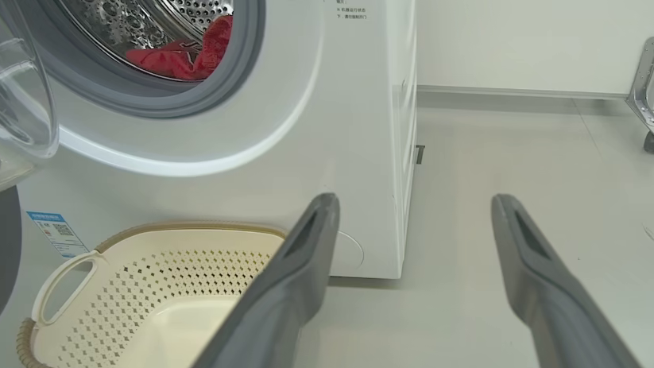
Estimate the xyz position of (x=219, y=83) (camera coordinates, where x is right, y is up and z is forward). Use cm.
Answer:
(-11.8, 11.4, 46.6)

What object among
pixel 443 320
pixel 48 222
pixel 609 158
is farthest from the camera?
pixel 609 158

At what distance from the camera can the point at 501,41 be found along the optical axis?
90.4 cm

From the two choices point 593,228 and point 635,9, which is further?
point 635,9

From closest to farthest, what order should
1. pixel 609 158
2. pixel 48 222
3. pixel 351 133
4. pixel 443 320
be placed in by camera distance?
pixel 351 133
pixel 443 320
pixel 48 222
pixel 609 158

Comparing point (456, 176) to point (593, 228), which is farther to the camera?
point (456, 176)

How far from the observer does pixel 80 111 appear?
21.31 inches

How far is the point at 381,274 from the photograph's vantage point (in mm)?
590

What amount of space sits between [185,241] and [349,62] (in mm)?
359

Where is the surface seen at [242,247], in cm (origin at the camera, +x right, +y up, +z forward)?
(-11.8, -9.1, 58.0)

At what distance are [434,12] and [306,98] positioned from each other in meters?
0.641

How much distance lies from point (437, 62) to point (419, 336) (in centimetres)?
71.6

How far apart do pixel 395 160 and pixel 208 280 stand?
13.76 inches

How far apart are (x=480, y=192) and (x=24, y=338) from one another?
72.7cm

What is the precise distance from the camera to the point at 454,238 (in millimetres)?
679

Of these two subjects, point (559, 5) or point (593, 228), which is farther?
point (559, 5)

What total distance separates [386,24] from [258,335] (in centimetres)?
35.8

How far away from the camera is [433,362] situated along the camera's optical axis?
0.498 metres

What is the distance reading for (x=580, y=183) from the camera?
0.744m

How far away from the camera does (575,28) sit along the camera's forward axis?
836 mm

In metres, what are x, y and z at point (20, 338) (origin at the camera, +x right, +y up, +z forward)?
(-0.312, -0.159, 0.437)

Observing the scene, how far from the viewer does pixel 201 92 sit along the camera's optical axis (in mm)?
479

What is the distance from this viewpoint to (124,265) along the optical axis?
59.0 centimetres
